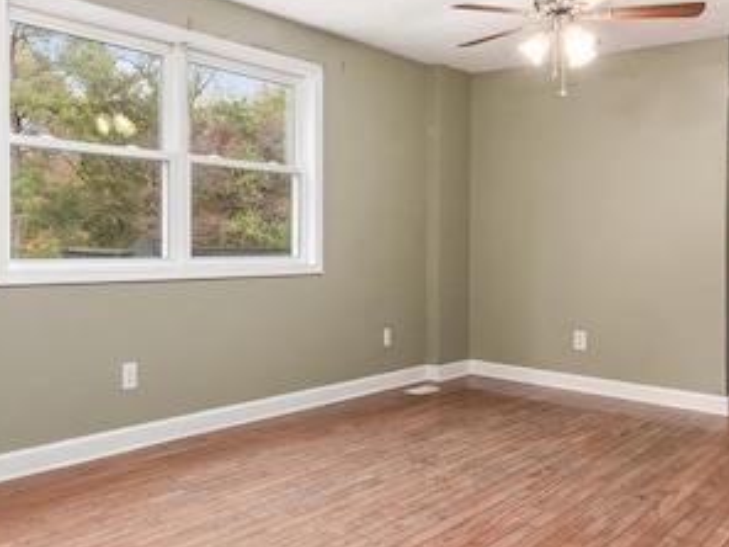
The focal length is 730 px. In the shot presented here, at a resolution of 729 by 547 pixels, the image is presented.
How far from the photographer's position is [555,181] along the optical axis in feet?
18.8

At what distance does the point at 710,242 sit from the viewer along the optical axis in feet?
16.6

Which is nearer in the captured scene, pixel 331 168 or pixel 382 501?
pixel 382 501

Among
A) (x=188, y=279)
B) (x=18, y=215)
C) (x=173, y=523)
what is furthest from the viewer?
(x=188, y=279)

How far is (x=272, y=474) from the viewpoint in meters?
3.49

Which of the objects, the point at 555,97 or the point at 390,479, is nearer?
the point at 390,479

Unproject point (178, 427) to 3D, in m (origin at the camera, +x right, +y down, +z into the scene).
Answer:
(-1.04, 0.86, 4.04)

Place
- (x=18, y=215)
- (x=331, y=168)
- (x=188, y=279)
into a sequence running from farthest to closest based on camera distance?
(x=331, y=168), (x=188, y=279), (x=18, y=215)

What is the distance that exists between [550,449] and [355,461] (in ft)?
3.53

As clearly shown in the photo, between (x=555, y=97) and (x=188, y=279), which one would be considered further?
(x=555, y=97)

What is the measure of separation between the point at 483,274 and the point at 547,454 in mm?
2394

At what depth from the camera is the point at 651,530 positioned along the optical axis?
292 cm

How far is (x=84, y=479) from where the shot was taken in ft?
11.0

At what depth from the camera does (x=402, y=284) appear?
5621 mm

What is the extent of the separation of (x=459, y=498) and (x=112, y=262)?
82.9 inches

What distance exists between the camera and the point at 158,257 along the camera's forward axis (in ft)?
13.3

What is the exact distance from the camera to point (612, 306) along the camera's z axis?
216 inches

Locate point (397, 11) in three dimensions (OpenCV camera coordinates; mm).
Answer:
(191, -1576, 4446)

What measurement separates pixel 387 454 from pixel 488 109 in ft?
10.8

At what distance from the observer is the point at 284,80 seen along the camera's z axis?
480 cm

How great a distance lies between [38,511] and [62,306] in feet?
3.30

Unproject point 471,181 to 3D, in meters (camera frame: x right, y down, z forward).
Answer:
(0.88, -0.77, 6.17)

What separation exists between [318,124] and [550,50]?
5.14 feet
